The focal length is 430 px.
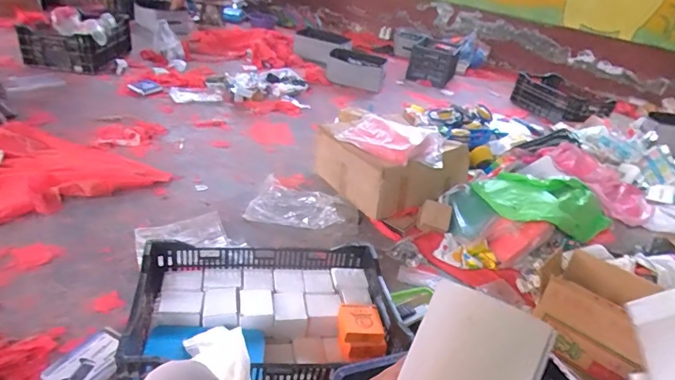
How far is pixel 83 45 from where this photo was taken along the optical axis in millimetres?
2340

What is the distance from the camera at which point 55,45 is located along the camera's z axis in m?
2.221

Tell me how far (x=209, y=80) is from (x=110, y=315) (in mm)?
1911

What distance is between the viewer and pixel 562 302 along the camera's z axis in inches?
45.22

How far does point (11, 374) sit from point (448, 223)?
1423mm

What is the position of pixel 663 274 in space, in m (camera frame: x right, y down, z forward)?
(1.144, 0.296, 1.518)

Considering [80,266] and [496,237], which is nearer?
[80,266]

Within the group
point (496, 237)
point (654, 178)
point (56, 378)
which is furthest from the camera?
point (654, 178)

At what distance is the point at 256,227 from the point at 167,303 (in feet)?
1.893

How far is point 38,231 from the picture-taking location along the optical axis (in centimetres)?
135.2

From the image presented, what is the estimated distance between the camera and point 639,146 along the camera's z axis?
2.113 m

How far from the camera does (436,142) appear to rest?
178.3 centimetres

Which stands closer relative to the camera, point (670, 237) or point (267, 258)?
point (267, 258)

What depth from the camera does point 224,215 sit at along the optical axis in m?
1.541

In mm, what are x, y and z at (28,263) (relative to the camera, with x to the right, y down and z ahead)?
(-884, 212, 1235)

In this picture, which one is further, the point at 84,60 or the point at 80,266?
the point at 84,60

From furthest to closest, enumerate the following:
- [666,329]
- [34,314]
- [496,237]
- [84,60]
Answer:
[84,60]
[496,237]
[34,314]
[666,329]

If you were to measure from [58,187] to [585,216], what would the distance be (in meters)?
1.840

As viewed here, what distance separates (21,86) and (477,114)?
2501 mm

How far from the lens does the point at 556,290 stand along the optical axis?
115.7cm

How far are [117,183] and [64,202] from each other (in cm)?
17.5

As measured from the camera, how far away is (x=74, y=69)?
2.215 metres

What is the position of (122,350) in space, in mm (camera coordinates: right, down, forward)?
(-381, 284, 761)
